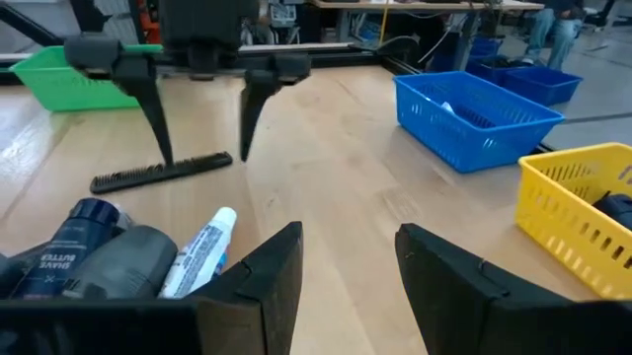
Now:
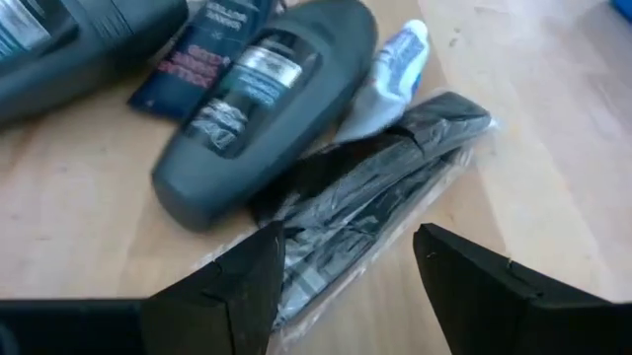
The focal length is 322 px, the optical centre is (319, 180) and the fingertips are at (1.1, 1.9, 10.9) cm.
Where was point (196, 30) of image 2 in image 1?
[30, 281]
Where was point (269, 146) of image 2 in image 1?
out of view
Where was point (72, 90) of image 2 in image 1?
out of view
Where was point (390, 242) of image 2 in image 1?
out of view
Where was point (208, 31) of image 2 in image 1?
[42, 278]
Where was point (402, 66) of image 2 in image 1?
[197, 266]
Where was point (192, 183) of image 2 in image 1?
out of view
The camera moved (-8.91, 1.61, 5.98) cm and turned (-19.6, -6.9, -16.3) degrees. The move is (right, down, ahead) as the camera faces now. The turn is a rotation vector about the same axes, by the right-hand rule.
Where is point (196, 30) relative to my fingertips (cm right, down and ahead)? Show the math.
Match in image 1: (30, 281)
Lens distortion: small
With the camera's turn undone = (30, 281) rotated by (19.6, 6.9, 16.3) degrees = (94, 94)
Parallax in x = 94 - 196 = -102 px
Pixels from centre = 94 - 319 = -225 px
Depth = (focal length × move right - pixels from centre × move ahead) / parallax = (322 × (-8.91) - (-225) × 5.98) / (-102) = (-2869.02 - (-1345.5)) / (-102) = -1523.52 / (-102) = 14.9 cm
Right of the camera = (x - centre x) × depth / focal length = (196 - 319) × 14.9 / 322 = -5.7 cm
Down from the camera = (y - centre y) × depth / focal length = (30 - 180) × 14.9 / 322 = -6.9 cm
Offset = (right, down, depth) - fingertips = (-5.7, -6.9, 14.9) - (1.1, 1.9, 10.9) = (-6.8, -8.8, 4.0) cm
Would closing now pinch that exact spot? no
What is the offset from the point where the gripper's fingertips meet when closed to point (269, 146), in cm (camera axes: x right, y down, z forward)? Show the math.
Match in image 1: out of view, so can't triangulate
Depth ≈ 10.6 cm
Right of the camera = (x - centre x) × depth / focal length = (269 - 319) × 10.6 / 322 = -1.6 cm
Down from the camera = (y - centre y) × depth / focal length = (146 - 180) × 10.6 / 322 = -1.1 cm
Offset = (right, down, depth) - fingertips = (-1.6, -1.1, 10.6) - (1.1, 1.9, 10.9) = (-2.7, -3.0, -0.3) cm
Would closing now pinch that exact spot? no
